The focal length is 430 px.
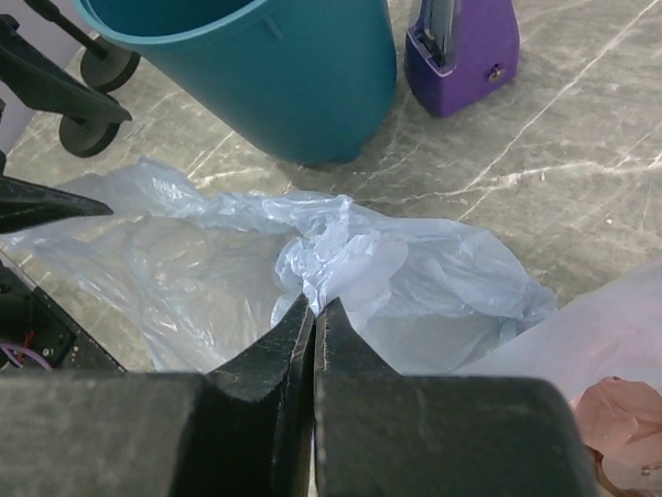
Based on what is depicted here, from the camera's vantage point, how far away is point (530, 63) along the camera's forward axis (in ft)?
1.596

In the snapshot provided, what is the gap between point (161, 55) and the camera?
30.2 cm

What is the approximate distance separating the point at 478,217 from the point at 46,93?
40.2 cm

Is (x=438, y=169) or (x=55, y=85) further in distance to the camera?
(x=438, y=169)

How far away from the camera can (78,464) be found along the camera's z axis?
3.0cm

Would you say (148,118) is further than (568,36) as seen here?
Yes

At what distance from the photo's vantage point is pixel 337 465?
0.030 metres

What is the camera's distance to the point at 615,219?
0.422 metres

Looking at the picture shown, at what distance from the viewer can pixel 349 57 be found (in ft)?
1.194

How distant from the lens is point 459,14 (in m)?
0.384

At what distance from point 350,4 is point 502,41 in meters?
0.194

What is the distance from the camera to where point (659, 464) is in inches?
9.47

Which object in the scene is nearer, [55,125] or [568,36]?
[568,36]

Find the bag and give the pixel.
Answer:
[394,280]

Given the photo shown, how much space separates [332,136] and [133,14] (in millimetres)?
209

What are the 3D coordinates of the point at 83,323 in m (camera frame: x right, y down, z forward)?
(-0.342, 0.103, 0.596)

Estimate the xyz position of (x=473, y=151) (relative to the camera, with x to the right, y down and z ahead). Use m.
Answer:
(0.160, -0.109, 0.483)

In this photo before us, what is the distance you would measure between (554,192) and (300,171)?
292 mm
